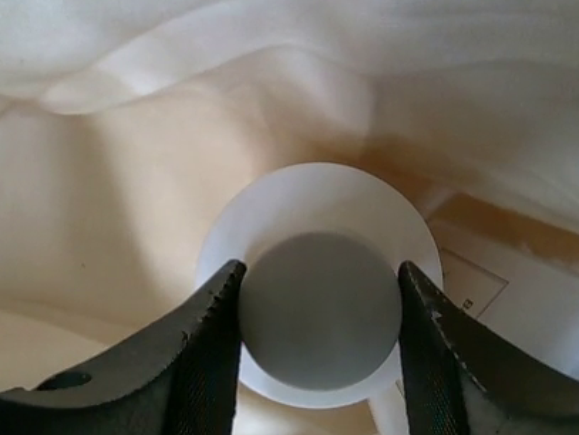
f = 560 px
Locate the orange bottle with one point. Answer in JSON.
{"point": null}

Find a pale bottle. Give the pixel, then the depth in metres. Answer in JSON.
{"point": [307, 201], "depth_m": 0.141}

